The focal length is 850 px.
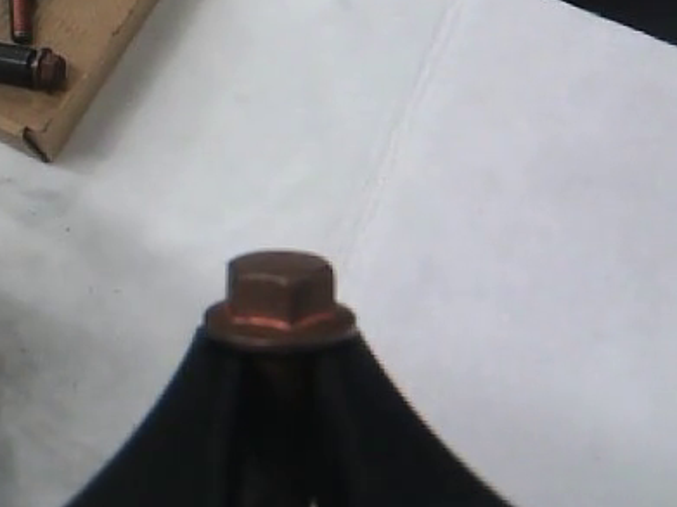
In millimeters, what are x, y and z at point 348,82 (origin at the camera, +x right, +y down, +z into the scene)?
(5, -85, 415)

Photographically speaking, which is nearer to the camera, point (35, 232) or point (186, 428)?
point (186, 428)

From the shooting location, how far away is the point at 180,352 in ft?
1.235

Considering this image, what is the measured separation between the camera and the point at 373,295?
0.390 m

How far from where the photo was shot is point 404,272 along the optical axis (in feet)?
1.292

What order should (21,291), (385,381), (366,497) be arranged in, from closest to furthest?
1. (366,497)
2. (385,381)
3. (21,291)

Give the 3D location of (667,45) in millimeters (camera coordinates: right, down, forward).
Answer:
(166, -105, 434)

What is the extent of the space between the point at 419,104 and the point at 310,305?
0.318 m

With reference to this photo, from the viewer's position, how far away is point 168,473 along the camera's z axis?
8.1 cm

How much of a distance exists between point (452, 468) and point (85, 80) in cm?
33.2

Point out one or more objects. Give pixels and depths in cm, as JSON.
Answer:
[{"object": "bolt", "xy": [277, 295], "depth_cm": 10.8}]

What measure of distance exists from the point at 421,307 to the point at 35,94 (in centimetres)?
21.0

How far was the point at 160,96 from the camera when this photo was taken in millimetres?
406

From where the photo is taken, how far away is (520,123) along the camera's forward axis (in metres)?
0.417

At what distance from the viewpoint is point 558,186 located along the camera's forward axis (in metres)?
0.410

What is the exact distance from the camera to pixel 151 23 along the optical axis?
416 millimetres

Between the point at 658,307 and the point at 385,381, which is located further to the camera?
the point at 658,307

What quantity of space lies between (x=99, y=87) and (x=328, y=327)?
323 millimetres
